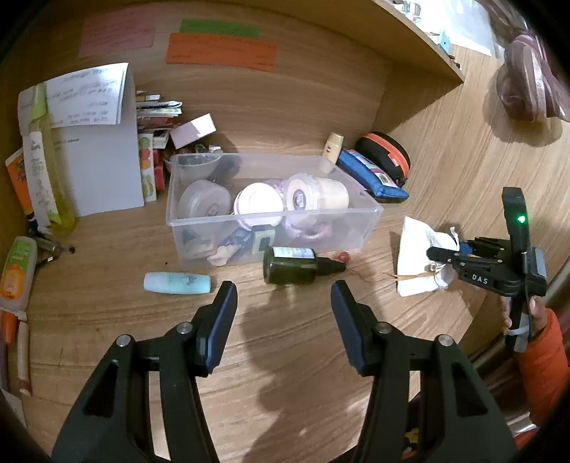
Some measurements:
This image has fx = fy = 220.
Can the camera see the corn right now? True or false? false
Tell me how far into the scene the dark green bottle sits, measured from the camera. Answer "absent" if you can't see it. Approximately 22.2 centimeters.
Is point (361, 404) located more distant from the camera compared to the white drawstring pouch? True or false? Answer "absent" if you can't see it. false
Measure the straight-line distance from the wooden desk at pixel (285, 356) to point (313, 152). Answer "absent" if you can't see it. Close to 46.9 centimeters.
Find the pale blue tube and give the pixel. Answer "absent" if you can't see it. (177, 283)
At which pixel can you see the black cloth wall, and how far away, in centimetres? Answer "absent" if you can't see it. absent
